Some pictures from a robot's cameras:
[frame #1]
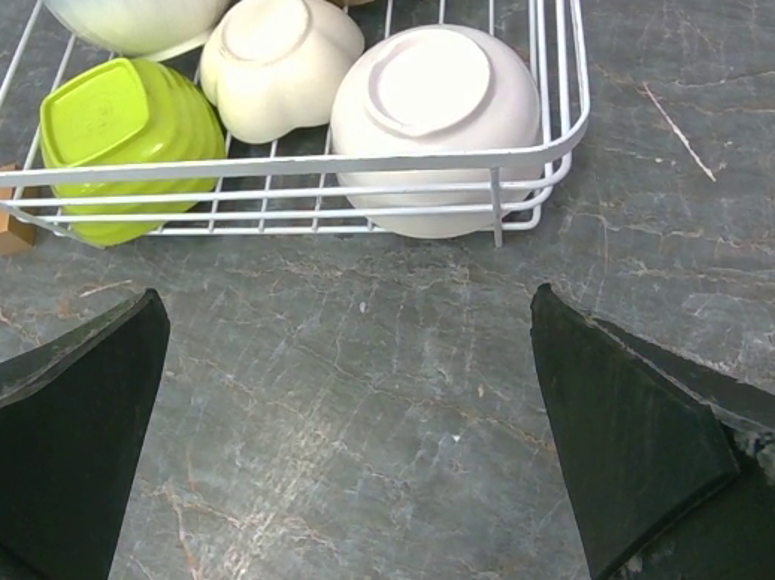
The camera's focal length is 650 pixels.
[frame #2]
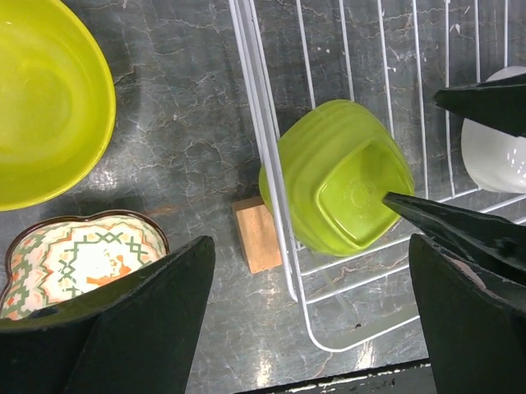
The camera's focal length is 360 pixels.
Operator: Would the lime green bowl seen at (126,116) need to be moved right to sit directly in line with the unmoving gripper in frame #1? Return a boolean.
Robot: true
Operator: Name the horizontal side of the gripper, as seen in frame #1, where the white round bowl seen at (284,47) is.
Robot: left
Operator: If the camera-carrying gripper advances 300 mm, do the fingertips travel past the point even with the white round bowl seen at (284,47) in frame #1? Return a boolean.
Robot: true
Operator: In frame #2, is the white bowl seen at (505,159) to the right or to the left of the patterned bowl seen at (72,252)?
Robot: right
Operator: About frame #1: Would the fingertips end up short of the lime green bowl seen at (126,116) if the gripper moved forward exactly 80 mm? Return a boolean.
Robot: true
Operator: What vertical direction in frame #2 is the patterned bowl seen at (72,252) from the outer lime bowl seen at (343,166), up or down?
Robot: down
